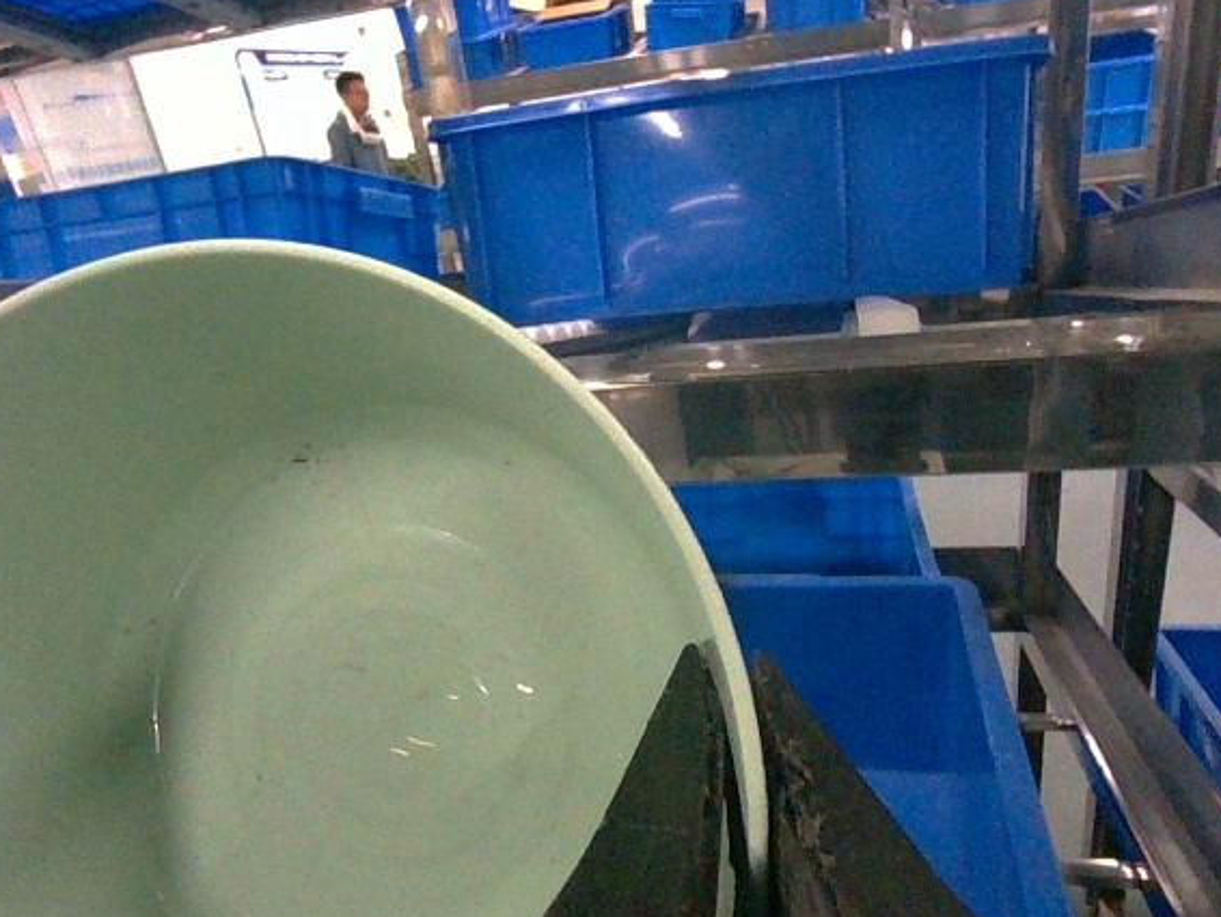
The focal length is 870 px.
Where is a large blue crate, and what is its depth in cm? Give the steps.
Pixel: (652, 210)
Edges: (456, 217), (1029, 160)
Apparent size = sqrt((1029 - 456)^2 + (217 - 160)^2) = 576 px
Actual size ≈ 45.2 cm
Depth = focal length * actual size / apparent size = 870 * 45.2 / 576 = 68.3 cm
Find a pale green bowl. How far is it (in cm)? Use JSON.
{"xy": [324, 598], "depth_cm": 13.1}
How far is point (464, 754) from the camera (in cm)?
12.5
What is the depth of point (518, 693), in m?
0.124
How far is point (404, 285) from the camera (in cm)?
8.4
